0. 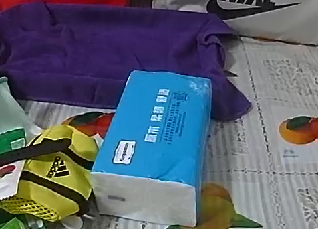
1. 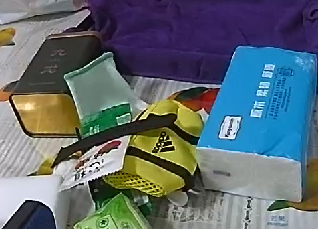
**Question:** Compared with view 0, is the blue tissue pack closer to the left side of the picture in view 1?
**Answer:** no

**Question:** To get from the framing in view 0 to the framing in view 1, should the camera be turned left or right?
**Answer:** left

